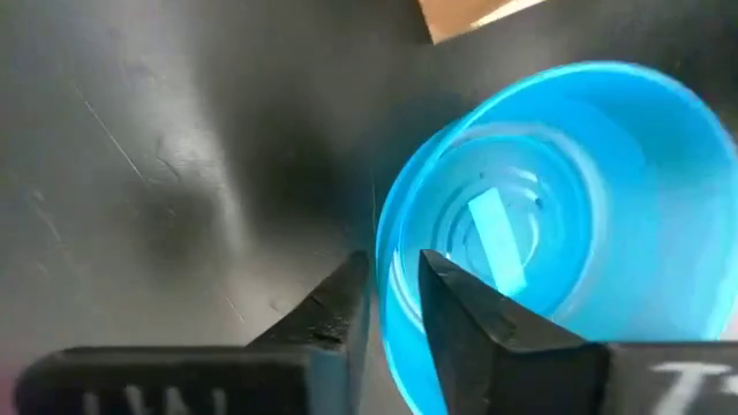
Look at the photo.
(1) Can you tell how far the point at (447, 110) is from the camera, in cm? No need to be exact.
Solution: 14 cm
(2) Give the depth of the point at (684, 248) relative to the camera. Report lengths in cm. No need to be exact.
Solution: 12 cm
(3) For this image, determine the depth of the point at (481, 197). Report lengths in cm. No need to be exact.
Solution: 13 cm
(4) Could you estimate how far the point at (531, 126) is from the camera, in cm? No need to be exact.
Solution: 12 cm
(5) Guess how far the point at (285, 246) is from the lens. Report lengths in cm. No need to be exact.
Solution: 13 cm
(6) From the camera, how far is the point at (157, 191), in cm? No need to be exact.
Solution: 12 cm
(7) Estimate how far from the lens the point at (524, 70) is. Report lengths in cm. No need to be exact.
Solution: 14 cm
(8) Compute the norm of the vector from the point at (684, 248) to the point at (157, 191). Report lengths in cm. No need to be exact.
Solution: 17 cm
